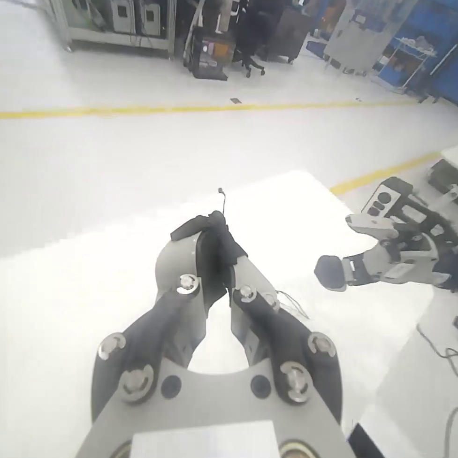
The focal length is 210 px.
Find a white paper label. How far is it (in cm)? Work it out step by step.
Position in the image: (235, 455)
Edges: (130, 454), (278, 454)
Apparent size = 278 - 130 = 148 px
True size ~ 3.3 cm
Depth = focal length * true size / apparent size = 210 * 3.3 / 148 = 4.7 cm
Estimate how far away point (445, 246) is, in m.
0.255
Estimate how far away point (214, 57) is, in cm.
250.6
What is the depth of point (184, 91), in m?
2.312
